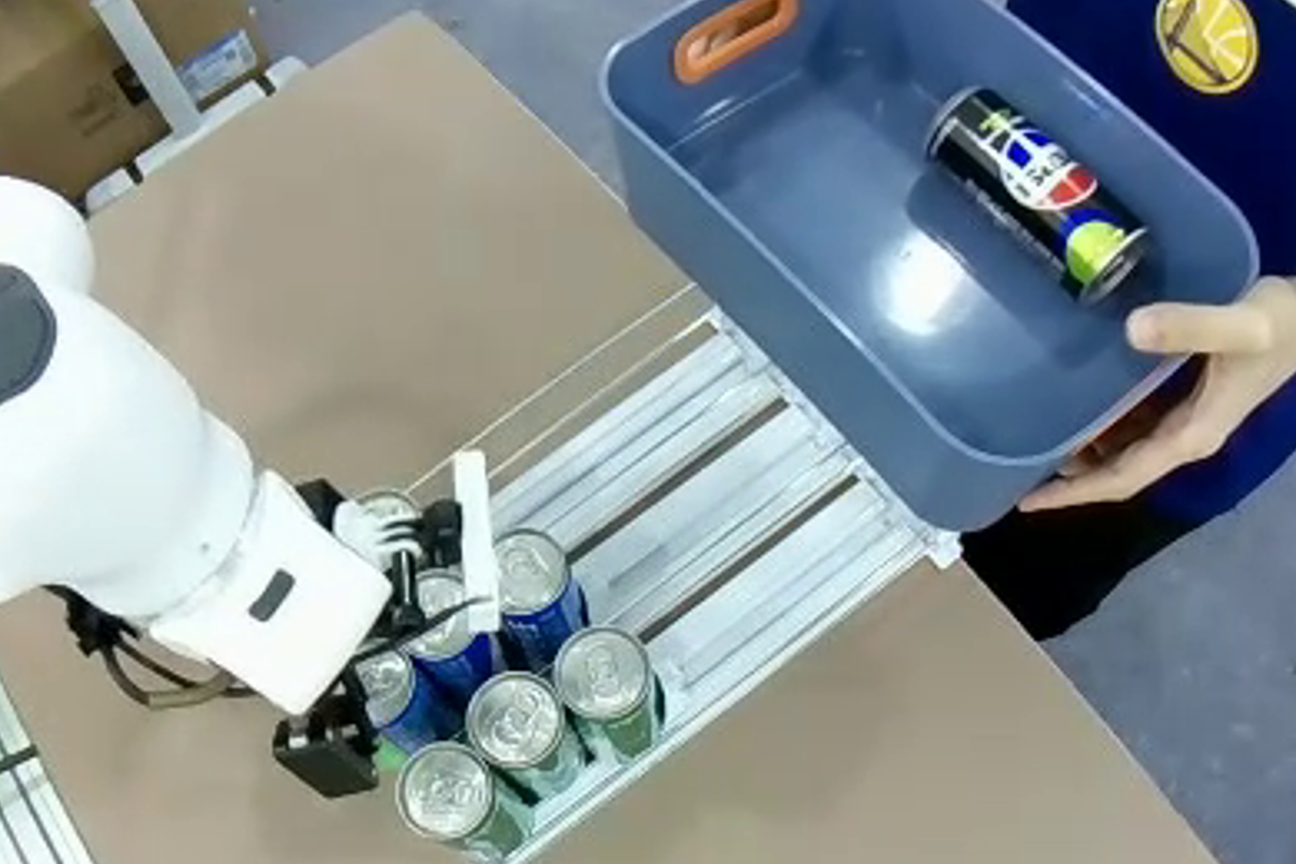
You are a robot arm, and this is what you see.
If the robot picked up the blue can at (540, 596), would it need to carry it left or right to reach the blue tub at (782, 181)?
Answer: Right.
From the camera's view, to reach the black can at (1005, 157), which way must the blue tub at (782, 181) travel horizontally?
Answer: Right.
Which direction on screen, down or up, brings the black can at (1005, 157) to the green can at (606, 679)?
Answer: Down.
In the wrist camera image, does the black can at (1005, 157) need to be moved right or left to be at the green can at (606, 679)?
Answer: Left.
On the screen, to get to the green can at (606, 679), which vertical direction does the blue tub at (782, 181) need to take?
Answer: Down.
